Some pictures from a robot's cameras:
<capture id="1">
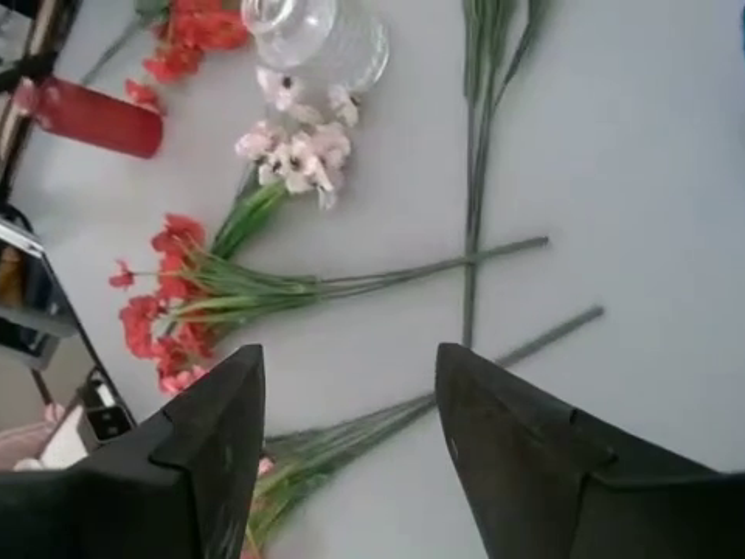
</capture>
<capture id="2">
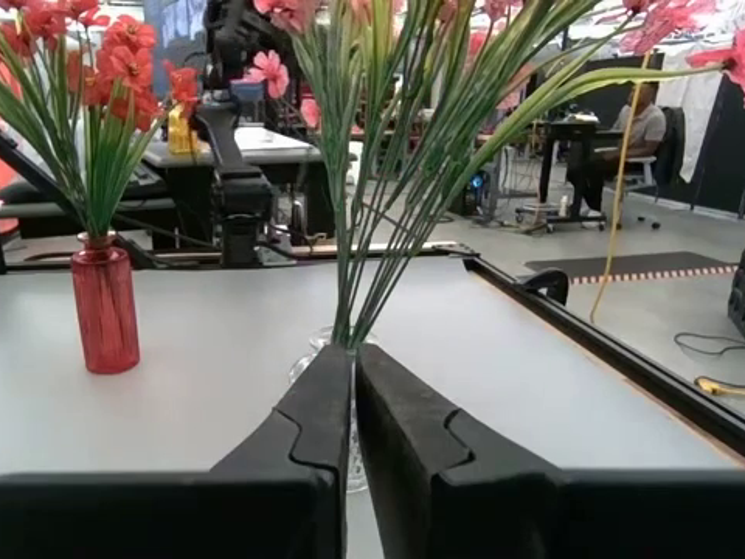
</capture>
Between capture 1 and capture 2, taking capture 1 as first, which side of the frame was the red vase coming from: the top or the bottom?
the top
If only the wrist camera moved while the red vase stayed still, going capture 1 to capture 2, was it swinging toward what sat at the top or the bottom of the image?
the top
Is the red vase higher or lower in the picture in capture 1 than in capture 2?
higher
